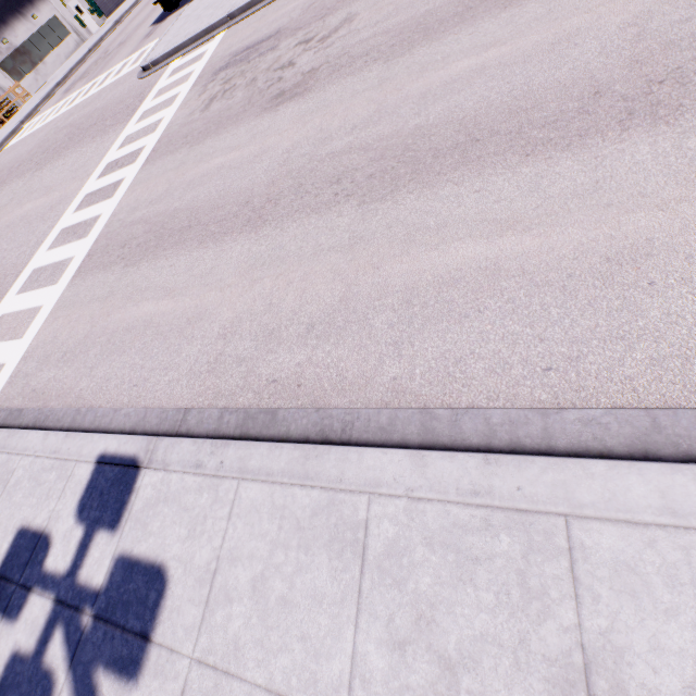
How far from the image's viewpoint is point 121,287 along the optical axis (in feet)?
21.1

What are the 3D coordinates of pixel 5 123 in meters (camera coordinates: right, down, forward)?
(-26.67, -17.51, 27.14)

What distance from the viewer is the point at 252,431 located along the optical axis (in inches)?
140

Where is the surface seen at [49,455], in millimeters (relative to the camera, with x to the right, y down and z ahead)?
(-3776, 1355, 4402)

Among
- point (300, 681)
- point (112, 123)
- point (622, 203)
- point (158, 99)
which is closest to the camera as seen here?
point (300, 681)

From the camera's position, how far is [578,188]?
3432 millimetres

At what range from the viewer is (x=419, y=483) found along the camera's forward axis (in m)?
2.46

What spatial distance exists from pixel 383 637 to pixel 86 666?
2.61 metres

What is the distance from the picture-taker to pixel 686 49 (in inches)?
146

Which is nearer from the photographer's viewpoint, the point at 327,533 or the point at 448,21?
the point at 327,533

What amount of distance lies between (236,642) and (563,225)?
440 centimetres

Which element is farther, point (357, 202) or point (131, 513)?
point (357, 202)

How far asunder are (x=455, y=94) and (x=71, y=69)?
3654cm

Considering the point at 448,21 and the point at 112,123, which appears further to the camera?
the point at 112,123

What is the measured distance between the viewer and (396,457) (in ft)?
8.59

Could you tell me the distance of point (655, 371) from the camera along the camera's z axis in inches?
96.7

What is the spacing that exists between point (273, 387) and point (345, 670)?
241 cm

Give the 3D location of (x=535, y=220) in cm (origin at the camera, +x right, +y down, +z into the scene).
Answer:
(186, -127, 346)

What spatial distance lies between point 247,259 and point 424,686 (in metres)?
4.97

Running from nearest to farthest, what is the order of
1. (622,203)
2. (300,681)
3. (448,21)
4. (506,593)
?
(506,593) → (300,681) → (622,203) → (448,21)

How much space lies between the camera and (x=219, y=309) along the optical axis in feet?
16.0

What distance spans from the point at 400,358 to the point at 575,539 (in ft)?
6.09

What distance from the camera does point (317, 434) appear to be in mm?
3236
